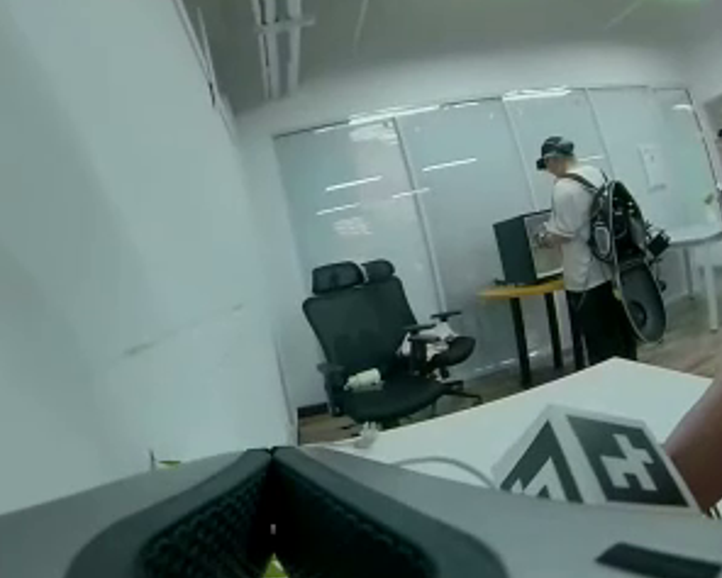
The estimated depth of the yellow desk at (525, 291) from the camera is 249.8 centimetres.
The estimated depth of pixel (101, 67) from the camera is 37.7 centimetres.
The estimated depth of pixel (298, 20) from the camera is 195.4 centimetres.
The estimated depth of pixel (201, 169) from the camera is 98.9 centimetres.
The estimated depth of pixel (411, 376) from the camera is 220.6 centimetres.
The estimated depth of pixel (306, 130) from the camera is 299.4 centimetres.
